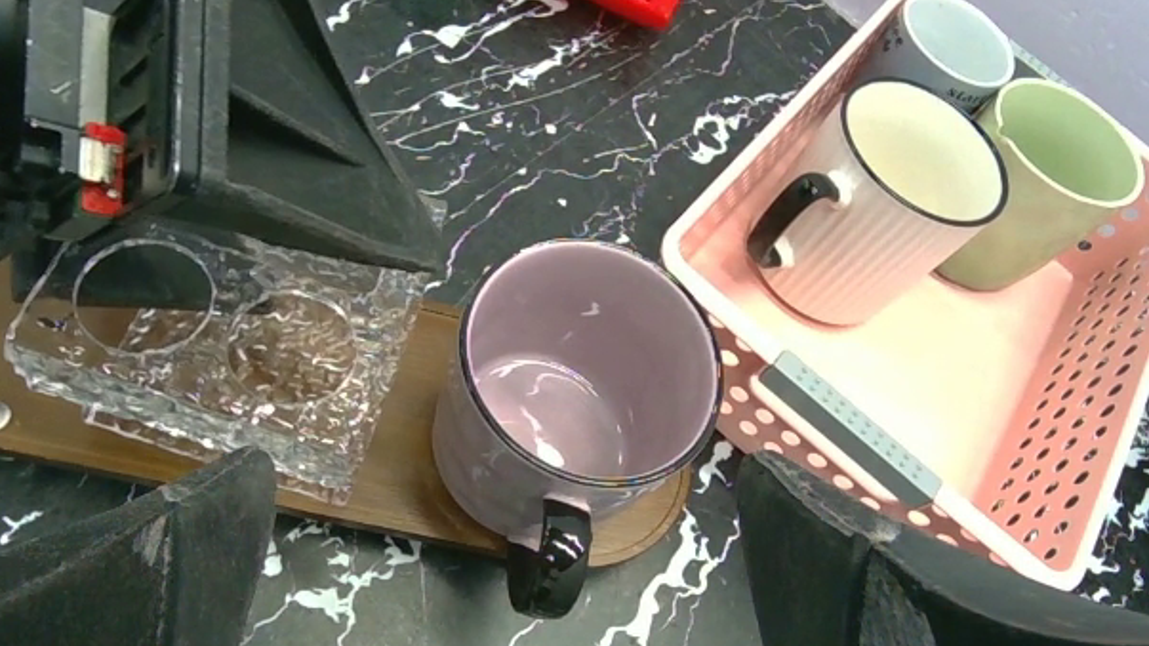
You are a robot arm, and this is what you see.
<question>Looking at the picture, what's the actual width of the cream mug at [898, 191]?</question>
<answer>8.2 centimetres</answer>
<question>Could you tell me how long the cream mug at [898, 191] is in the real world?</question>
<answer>12.3 centimetres</answer>
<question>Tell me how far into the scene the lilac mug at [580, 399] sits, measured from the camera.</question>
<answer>34.8 centimetres</answer>
